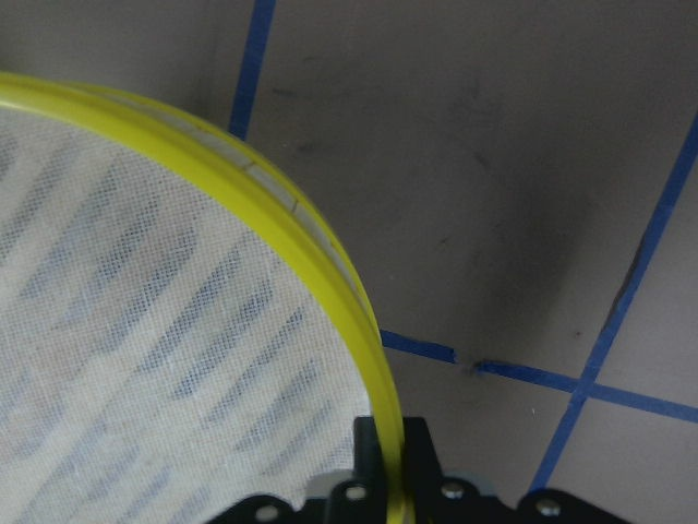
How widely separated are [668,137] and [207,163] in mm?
258

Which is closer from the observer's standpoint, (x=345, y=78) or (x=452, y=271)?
(x=345, y=78)

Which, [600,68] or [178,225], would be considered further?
[600,68]

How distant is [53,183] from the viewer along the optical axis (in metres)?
0.142

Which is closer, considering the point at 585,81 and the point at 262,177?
the point at 262,177

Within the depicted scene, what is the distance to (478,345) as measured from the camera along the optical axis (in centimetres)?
30.2

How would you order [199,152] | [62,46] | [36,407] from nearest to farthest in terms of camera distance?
1. [199,152]
2. [36,407]
3. [62,46]

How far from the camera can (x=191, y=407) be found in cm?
16.4

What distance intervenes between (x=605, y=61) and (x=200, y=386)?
24.7cm

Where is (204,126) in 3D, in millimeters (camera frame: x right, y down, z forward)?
(-41, -36, 138)

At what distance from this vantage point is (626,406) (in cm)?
31.5

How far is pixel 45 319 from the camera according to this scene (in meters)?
0.154

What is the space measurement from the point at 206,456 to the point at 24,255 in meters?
0.085

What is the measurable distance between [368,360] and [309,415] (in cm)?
5.1

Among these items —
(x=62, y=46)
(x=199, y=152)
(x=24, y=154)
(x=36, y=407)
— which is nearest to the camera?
(x=199, y=152)

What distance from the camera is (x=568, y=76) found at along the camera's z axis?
26.0cm

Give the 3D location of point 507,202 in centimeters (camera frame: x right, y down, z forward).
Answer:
(8.4, -3.1, 27.8)

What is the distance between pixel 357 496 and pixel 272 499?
0.019 metres

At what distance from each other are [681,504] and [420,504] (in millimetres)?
325

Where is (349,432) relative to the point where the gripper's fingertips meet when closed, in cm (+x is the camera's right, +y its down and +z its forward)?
(-1.3, -0.2, 0.8)

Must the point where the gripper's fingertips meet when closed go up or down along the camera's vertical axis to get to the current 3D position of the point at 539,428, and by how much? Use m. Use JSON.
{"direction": "down", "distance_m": 0.048}

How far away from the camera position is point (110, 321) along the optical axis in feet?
0.510

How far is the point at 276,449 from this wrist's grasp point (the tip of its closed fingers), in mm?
39

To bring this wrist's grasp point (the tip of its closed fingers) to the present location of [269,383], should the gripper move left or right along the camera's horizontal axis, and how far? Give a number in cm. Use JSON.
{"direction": "left", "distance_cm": 3.9}

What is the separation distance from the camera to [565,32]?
254mm

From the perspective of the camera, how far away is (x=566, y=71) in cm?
25.9

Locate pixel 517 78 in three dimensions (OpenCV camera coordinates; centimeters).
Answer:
(8.3, -9.3, 26.0)
